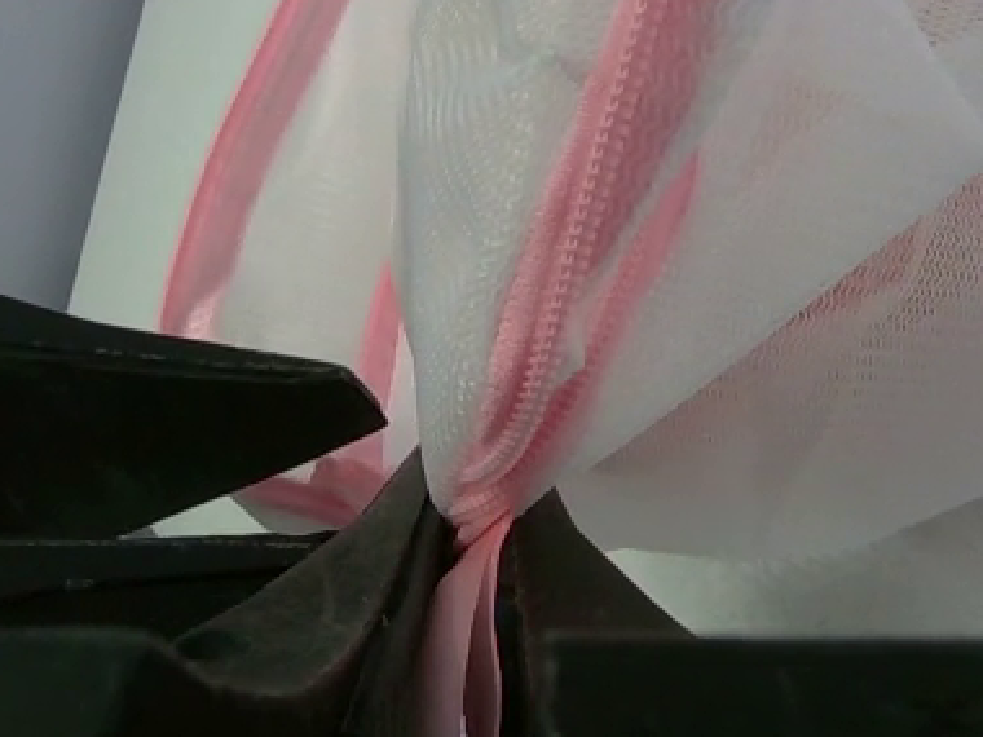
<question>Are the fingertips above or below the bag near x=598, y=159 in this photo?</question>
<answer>below</answer>
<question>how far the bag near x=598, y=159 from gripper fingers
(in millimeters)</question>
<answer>61 millimeters</answer>
